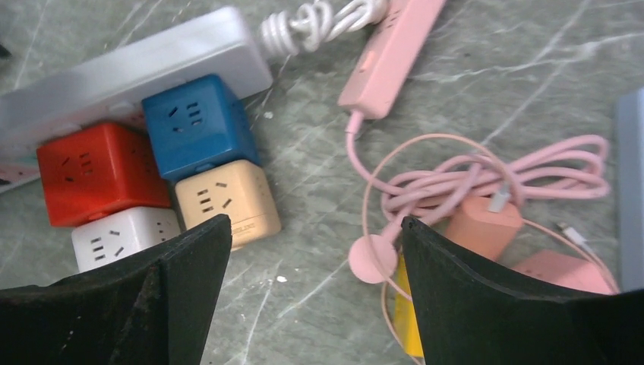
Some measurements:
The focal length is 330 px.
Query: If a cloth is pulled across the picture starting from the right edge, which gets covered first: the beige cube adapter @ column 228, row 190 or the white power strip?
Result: the beige cube adapter
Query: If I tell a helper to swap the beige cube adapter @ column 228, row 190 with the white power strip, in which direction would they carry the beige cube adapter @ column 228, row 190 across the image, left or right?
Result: left
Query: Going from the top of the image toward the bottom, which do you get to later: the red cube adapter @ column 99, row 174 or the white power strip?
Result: the red cube adapter
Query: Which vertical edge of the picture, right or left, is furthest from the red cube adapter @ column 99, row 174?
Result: right
